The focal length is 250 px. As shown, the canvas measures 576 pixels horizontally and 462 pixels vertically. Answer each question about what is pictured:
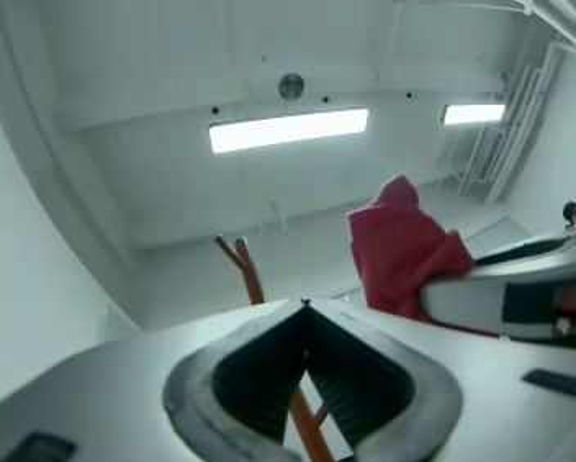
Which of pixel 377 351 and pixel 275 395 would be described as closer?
pixel 377 351

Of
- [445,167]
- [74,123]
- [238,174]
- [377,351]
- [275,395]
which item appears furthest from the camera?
[445,167]

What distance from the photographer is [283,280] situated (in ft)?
7.872

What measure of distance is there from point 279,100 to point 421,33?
1.406m

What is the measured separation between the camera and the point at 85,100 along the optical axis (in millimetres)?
1185

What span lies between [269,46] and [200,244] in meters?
1.979

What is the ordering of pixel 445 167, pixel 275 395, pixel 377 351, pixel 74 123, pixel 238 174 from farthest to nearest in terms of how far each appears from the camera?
pixel 445 167 → pixel 238 174 → pixel 74 123 → pixel 275 395 → pixel 377 351

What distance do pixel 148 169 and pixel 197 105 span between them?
27.27 inches

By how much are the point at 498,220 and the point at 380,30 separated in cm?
279.2

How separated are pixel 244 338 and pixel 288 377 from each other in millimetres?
35

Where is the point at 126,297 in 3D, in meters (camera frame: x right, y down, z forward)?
(-1.482, 0.655, 2.091)

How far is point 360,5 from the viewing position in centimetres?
127.3

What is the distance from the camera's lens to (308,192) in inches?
96.32

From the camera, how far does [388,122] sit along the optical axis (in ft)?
6.893

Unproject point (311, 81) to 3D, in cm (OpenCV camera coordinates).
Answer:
(17.1, -110.2, 159.7)

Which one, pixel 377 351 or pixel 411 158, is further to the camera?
pixel 411 158

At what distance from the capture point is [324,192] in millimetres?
2518

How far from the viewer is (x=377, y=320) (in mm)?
89

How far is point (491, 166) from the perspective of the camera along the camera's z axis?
2.647m

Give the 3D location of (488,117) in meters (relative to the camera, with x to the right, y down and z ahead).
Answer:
(2.021, -1.067, 1.856)

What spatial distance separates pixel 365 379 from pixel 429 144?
3.126 metres

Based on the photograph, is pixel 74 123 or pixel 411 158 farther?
pixel 411 158

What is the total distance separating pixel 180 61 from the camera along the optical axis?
124.3 centimetres
